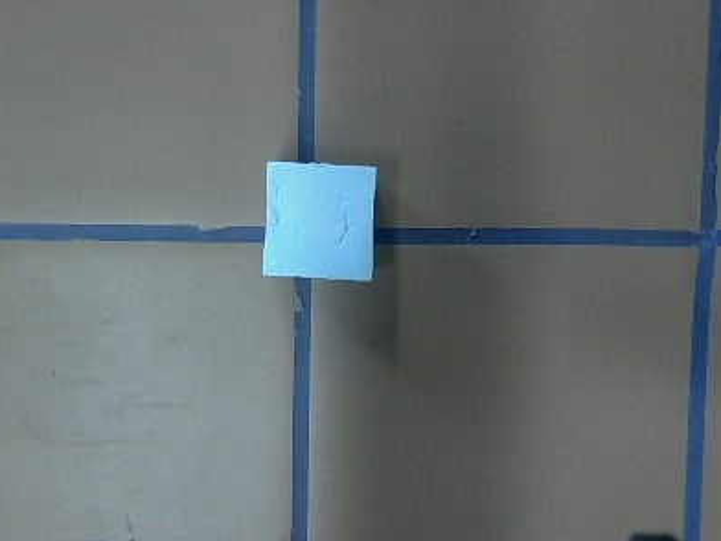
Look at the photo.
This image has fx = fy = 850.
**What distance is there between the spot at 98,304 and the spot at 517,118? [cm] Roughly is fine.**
About 27 centimetres

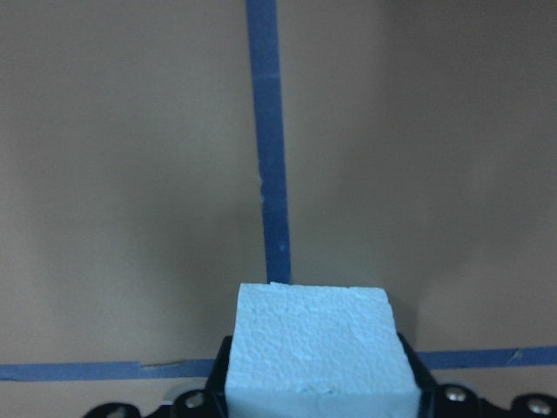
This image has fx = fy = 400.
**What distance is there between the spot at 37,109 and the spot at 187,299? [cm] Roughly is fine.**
About 9 centimetres

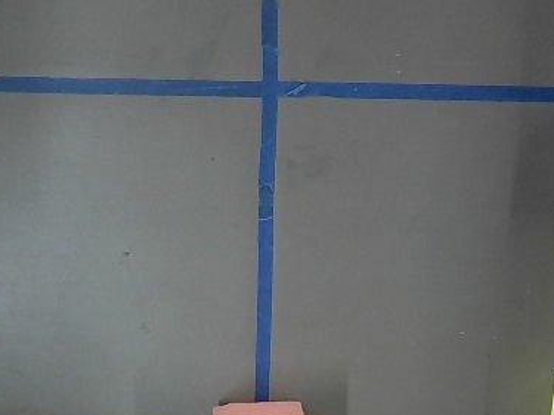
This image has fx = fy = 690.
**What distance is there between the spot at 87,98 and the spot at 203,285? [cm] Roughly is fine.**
About 14 centimetres

